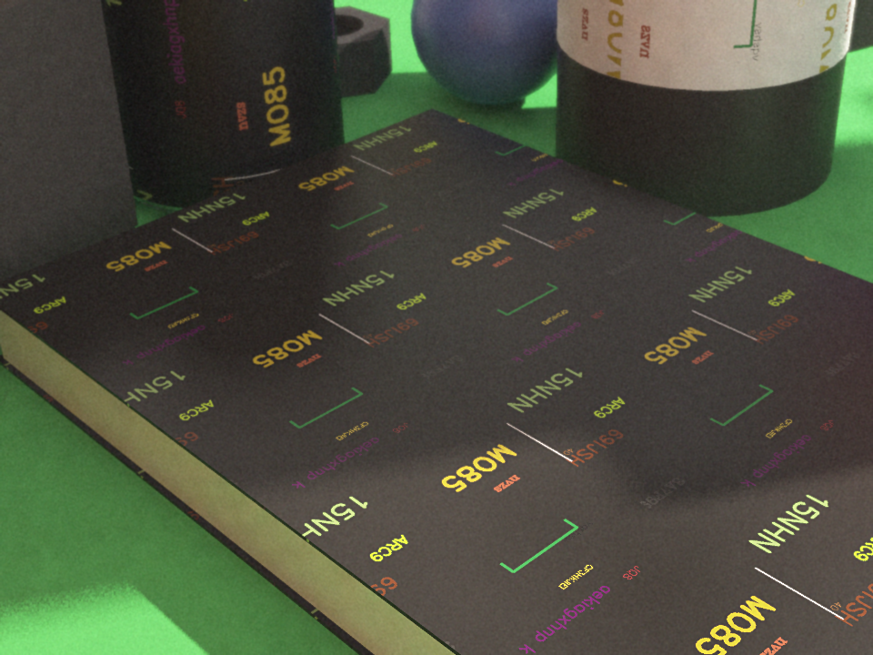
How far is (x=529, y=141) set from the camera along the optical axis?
449 mm

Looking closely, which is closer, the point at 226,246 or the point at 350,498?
the point at 350,498

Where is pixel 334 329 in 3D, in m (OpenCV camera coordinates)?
(-0.024, 0.001, 0.314)

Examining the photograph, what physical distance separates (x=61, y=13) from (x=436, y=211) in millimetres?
112

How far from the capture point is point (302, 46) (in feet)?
1.28

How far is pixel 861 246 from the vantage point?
38.2 cm

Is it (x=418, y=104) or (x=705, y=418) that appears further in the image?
(x=418, y=104)

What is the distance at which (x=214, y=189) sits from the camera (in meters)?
0.40

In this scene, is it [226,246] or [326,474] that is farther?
[226,246]

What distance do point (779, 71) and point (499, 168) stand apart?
83 mm

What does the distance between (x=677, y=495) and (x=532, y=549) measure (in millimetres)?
32

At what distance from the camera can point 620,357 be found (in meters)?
0.30

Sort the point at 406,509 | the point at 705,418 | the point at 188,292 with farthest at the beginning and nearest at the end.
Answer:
the point at 188,292 → the point at 705,418 → the point at 406,509

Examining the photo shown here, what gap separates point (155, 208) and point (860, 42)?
271mm

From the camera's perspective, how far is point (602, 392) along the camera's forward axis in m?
0.29

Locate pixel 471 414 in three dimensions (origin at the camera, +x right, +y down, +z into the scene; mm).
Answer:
(7, 18, 284)

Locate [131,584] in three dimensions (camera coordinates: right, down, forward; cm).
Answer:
(-6.2, 5.2, 27.4)

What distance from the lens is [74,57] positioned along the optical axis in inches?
14.35

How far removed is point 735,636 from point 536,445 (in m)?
0.06

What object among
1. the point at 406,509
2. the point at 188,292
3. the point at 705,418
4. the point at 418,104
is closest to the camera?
the point at 406,509

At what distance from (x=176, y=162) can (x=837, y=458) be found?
0.21 metres

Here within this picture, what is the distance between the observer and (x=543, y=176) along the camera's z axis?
0.38 m

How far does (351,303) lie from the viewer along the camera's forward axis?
324mm
